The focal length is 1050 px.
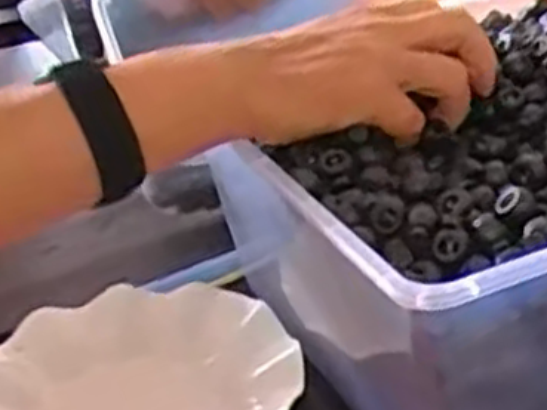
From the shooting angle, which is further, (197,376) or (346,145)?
(197,376)

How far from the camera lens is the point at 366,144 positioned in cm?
51.4

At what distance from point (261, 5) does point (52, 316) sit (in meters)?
0.275

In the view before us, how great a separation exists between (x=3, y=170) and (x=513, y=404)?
0.817 ft

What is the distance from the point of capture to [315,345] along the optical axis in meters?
0.568

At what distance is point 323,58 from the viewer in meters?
0.509

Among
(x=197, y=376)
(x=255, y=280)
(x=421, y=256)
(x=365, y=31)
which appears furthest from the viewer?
(x=255, y=280)

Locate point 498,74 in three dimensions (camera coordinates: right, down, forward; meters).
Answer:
(0.121, -0.070, 0.557)

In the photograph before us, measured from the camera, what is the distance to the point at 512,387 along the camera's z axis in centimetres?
45.9

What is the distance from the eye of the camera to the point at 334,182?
0.497 m

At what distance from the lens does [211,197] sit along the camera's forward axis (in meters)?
0.706

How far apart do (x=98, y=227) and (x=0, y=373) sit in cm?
14.5

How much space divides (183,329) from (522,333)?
0.239 meters

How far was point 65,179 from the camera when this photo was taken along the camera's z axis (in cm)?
48.4

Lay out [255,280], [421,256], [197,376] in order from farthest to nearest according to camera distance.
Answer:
[255,280]
[197,376]
[421,256]

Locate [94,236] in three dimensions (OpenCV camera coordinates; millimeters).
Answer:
(-118, 21, 712)

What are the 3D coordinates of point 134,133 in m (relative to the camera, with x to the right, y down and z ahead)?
(-0.066, -0.034, 0.511)

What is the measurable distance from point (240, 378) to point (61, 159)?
0.164 m

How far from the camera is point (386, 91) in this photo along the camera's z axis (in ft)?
1.673

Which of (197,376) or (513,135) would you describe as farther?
(197,376)

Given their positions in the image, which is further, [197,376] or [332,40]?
[197,376]

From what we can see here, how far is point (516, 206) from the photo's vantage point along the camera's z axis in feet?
1.471

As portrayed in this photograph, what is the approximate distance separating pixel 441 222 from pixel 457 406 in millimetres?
81
